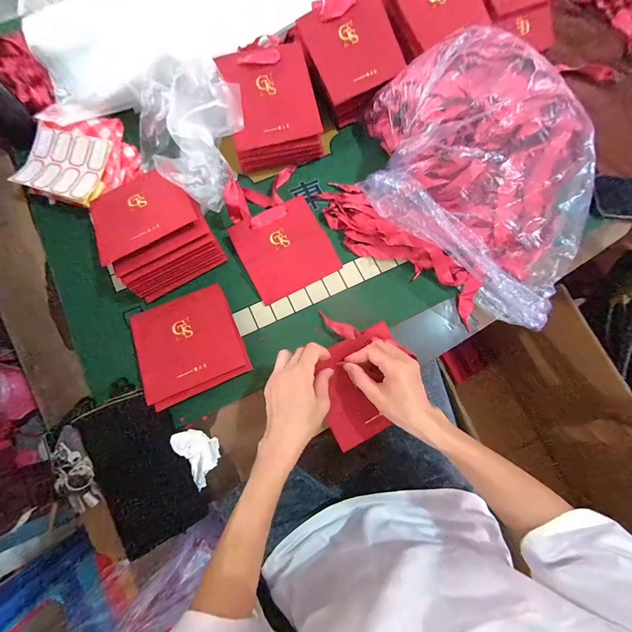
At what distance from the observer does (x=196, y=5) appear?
59.0 cm

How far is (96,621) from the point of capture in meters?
0.547

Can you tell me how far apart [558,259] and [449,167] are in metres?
0.202

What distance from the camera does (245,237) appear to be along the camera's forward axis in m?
0.467

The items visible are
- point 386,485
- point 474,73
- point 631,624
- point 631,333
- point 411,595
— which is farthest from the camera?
point 631,333

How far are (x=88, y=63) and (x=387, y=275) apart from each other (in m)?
0.676

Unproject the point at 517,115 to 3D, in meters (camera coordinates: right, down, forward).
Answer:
(0.250, -0.248, 0.362)

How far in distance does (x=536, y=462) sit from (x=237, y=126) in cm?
95.0

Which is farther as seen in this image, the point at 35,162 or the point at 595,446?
the point at 595,446

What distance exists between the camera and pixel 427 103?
0.398m

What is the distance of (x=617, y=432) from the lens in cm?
56.4

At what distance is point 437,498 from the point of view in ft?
1.514

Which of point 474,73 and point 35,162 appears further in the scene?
point 35,162

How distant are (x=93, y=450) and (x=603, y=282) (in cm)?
89.4

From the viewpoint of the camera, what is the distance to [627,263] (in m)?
0.511

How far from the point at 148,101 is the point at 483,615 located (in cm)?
75.3

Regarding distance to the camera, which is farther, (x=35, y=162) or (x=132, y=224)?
(x=35, y=162)

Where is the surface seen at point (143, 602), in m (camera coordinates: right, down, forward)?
(-0.320, 0.530, 0.542)

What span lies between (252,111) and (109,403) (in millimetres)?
478

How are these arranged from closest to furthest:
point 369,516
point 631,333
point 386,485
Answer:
point 369,516 < point 386,485 < point 631,333

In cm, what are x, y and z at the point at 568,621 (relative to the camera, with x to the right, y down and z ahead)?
(20.6, 24.9, 23.9)

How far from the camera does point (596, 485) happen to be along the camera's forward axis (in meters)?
0.628

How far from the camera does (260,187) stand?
1.696 feet
